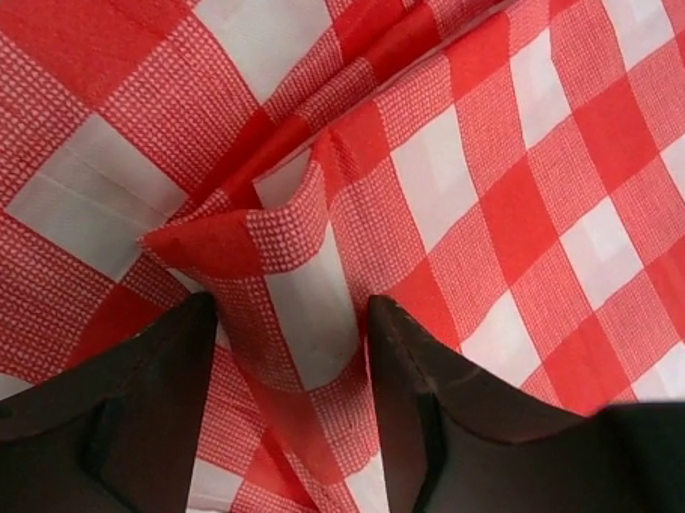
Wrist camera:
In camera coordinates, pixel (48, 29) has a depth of 4.5 inches.
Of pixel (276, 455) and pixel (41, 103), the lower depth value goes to pixel (41, 103).
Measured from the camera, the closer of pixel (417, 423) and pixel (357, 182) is pixel (417, 423).
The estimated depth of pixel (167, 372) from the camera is 4.0 inches.
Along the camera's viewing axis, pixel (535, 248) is 7.7 inches out.
